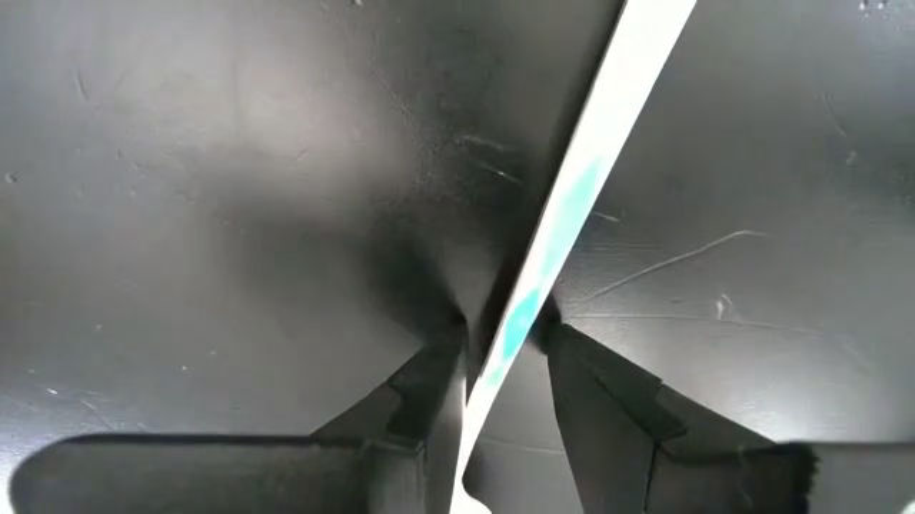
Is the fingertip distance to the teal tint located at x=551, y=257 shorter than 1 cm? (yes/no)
no

